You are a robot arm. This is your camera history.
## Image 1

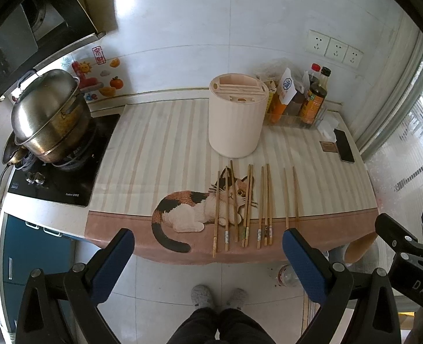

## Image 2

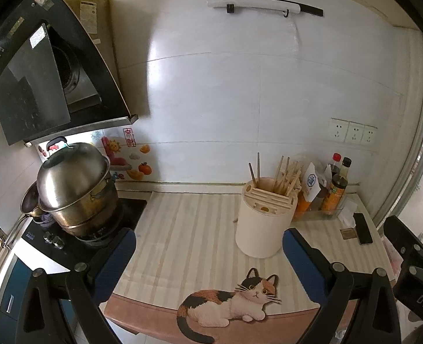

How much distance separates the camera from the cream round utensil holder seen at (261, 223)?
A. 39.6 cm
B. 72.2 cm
A
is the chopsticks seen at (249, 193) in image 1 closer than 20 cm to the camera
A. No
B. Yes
A
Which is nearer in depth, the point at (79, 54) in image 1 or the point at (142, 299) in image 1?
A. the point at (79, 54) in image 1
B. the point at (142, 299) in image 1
A
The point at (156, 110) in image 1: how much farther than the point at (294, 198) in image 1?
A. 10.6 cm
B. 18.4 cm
B
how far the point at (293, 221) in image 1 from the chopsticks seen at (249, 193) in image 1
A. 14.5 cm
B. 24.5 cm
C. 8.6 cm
A
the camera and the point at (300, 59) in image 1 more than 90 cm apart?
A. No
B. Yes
A
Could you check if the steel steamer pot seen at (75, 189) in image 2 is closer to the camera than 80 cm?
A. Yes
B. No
A
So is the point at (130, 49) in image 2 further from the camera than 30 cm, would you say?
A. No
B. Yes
B
